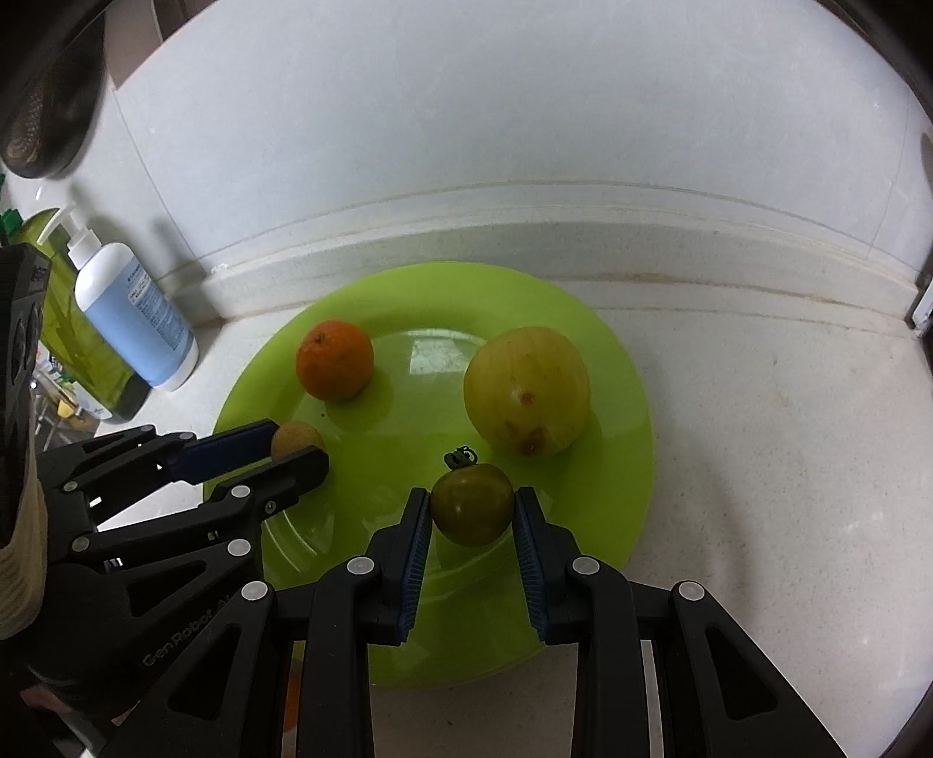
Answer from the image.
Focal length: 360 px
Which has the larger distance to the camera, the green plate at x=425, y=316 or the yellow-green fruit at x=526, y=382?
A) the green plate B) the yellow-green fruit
A
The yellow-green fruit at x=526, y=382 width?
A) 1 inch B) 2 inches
B
